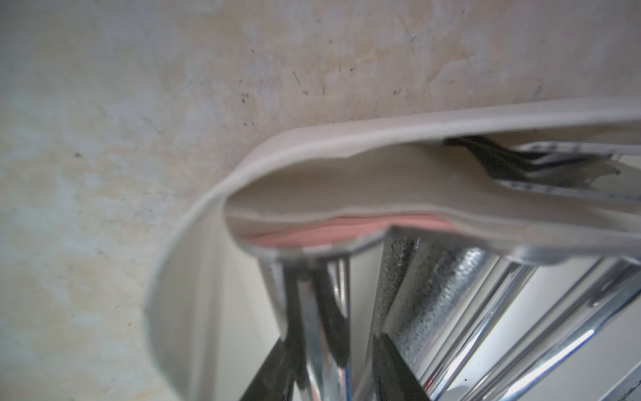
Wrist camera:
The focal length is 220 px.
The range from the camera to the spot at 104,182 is 104 mm.
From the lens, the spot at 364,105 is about 112 mm away.
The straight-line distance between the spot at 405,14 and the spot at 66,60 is 134 mm.
